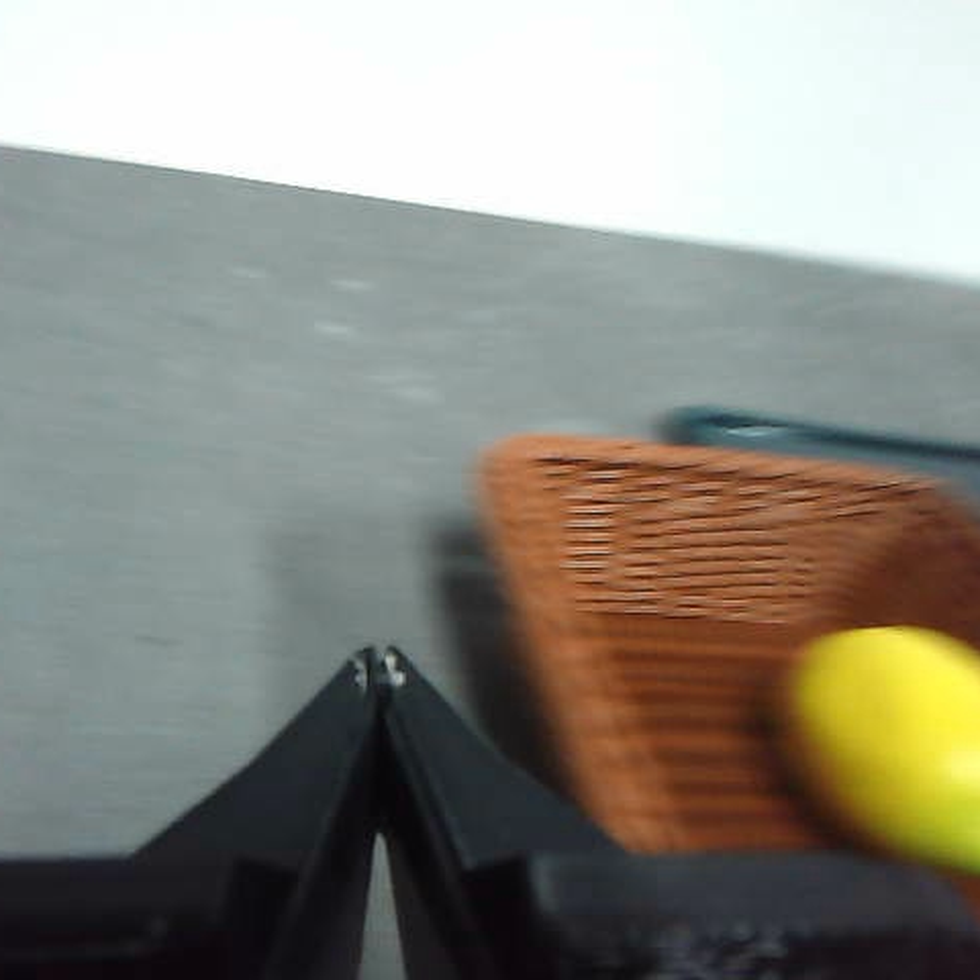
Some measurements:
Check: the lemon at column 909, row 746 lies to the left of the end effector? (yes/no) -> no
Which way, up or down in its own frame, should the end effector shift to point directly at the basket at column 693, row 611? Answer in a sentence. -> In the gripper's own frame, the vertical direction toward the basket at column 693, row 611 is down.
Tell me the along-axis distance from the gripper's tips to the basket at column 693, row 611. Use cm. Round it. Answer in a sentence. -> Depth-wise, along the approach, the basket at column 693, row 611 lies in front of the fingers by 19 centimetres.
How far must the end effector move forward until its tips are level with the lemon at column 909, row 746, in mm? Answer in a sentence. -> The gripper's remaining advance to be level with the lemon at column 909, row 746 is 87 millimetres.
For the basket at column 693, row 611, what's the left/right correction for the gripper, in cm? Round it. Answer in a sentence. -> Seen from the wrist camera, the basket at column 693, row 611 is offset from the fingertips by 11 centimetres right.
